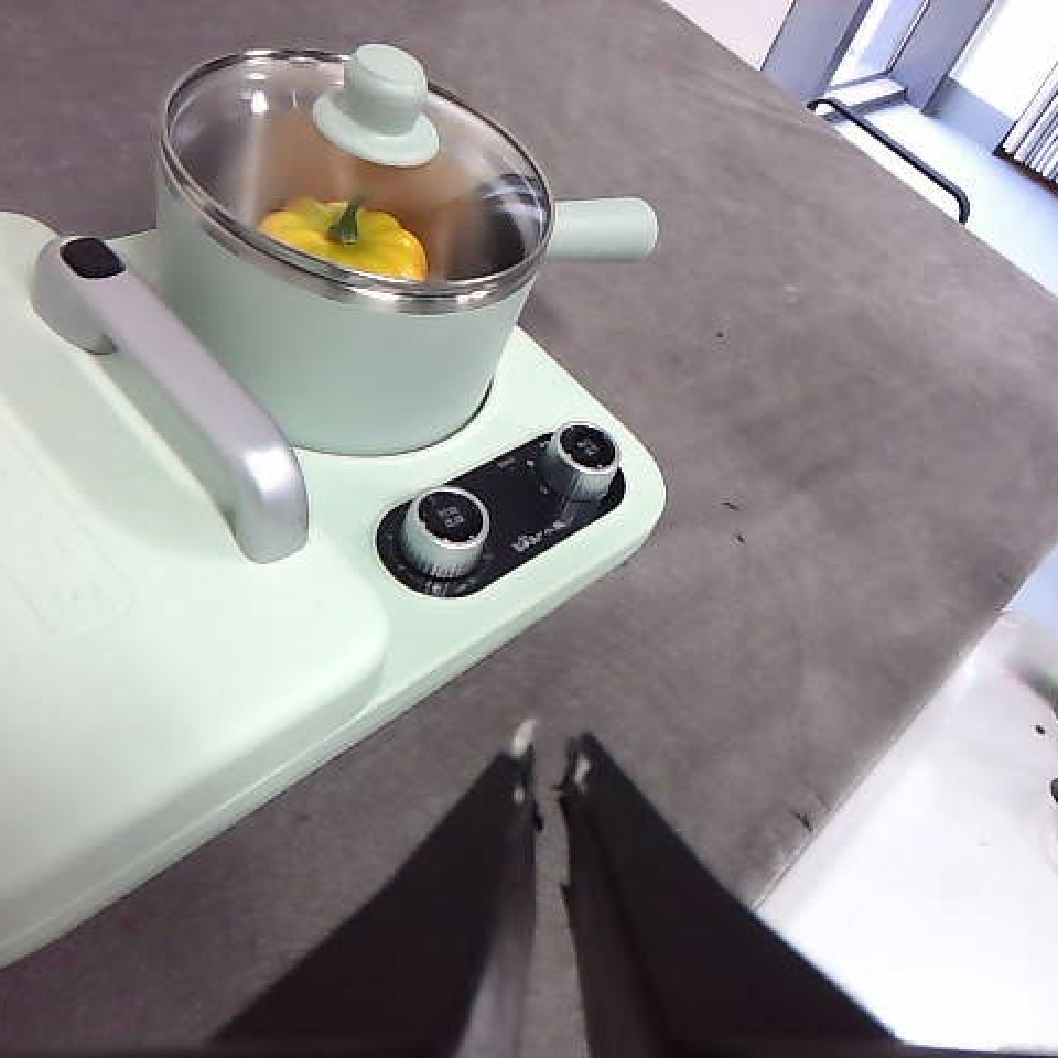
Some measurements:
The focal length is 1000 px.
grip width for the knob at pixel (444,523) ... 3.2 cm
